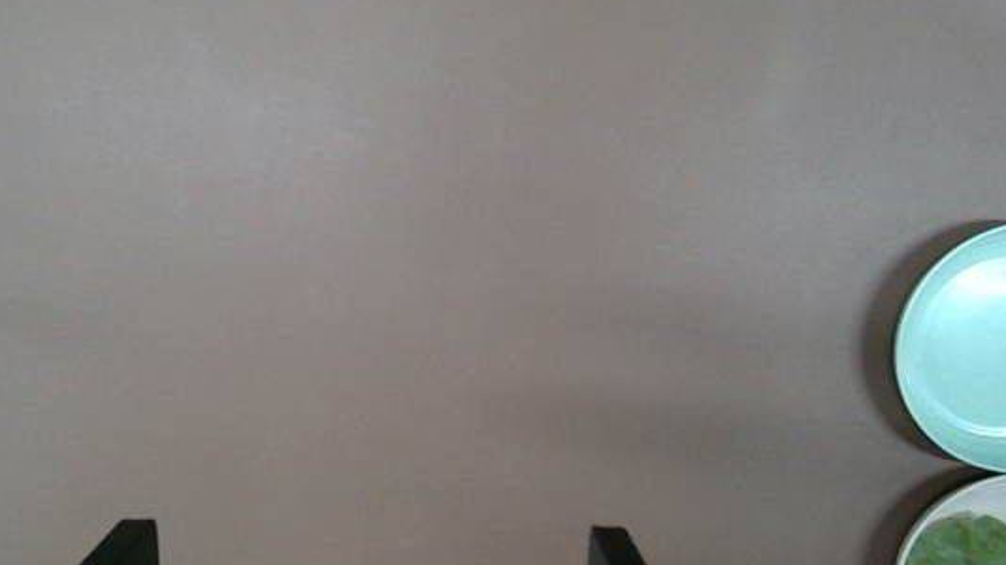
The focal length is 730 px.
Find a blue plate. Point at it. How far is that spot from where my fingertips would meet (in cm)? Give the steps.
Where the fingertips would meet: at (374, 562), depth ~ 16.4 cm
Blue plate: at (956, 336), depth ~ 57.8 cm
Forward = object depth - fingertip depth = 57.8 - 16.4 = 41.4 cm
Right of the fingertips ~ 43.8 cm
Down from the fingertips ~ -2.3 cm
Total distance = sqrt(forward**2 + right**2 + down**2) = sqrt(41.4**2 + 43.8**2 + (-2.3)**2) = 60.3 cm
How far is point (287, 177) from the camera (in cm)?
59.4
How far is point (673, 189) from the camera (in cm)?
58.1
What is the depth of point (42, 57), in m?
0.592
